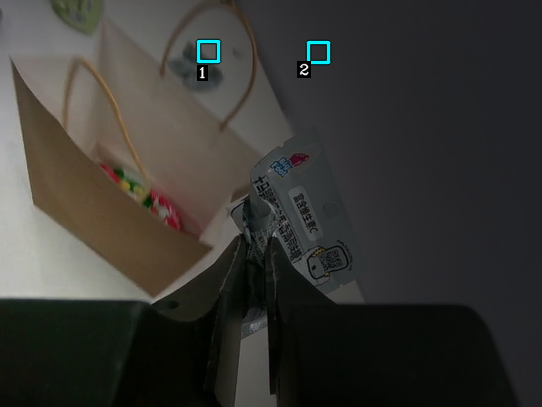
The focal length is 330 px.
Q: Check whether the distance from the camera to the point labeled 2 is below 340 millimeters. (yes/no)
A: No.
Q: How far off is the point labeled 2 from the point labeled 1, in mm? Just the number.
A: 239
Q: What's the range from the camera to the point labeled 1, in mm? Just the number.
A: 706
